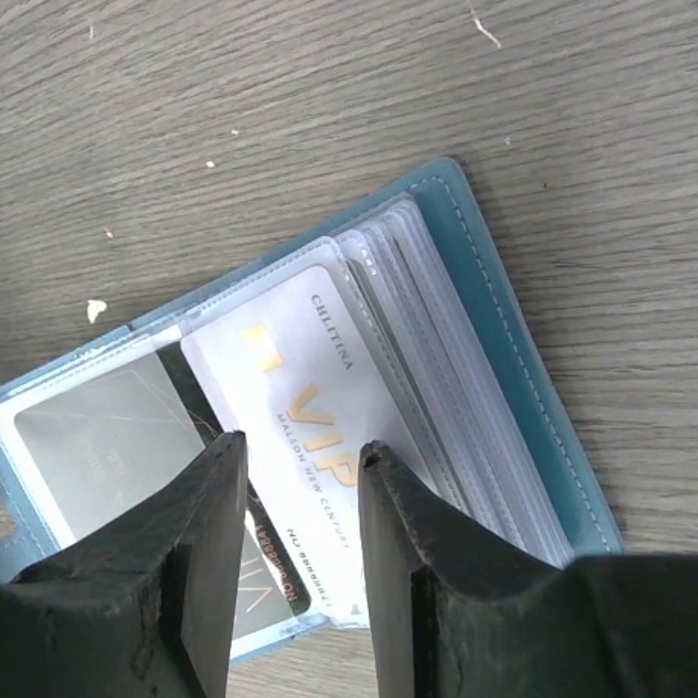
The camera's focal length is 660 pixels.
Is it true that the grey card near 95,442 is anywhere but the right half of the image? Yes
Which direction of camera yaw, left or right, would bring the card holder near 500,293 closer to the middle of the image? Right
If a loop walks image rows from top to bottom, which of the grey card near 95,442 or the dark card near 273,552 does it hit first? The grey card
Hooking the grey card near 95,442 and towing it rightward across the picture would take it which way, toward the centre or away from the centre? Toward the centre
